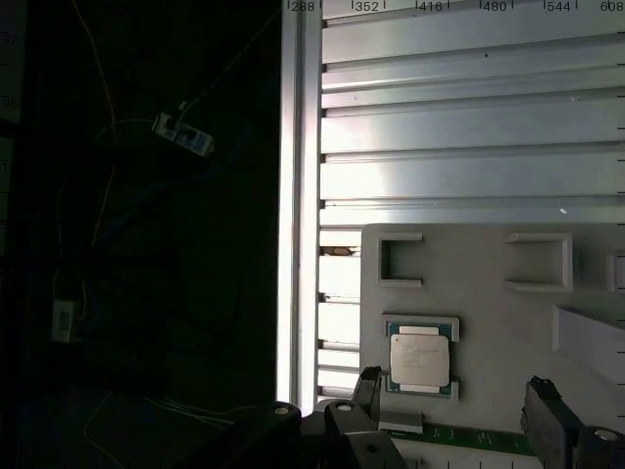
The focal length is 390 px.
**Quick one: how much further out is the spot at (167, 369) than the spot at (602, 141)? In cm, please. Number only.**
99.4

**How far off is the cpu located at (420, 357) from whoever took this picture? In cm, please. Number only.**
28.9

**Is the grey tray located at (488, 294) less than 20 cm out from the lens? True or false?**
false

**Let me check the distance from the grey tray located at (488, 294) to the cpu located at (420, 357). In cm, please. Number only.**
6.9

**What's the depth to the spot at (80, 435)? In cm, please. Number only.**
135.5

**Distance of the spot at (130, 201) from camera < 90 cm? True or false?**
false

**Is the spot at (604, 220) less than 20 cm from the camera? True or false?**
false

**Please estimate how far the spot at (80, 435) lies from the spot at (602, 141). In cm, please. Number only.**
167.3

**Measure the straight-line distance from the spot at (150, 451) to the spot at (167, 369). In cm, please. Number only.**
28.4

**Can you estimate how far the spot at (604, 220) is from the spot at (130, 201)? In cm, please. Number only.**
135.3

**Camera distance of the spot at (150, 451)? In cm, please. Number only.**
128.1

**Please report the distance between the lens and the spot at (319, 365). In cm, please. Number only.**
32.7

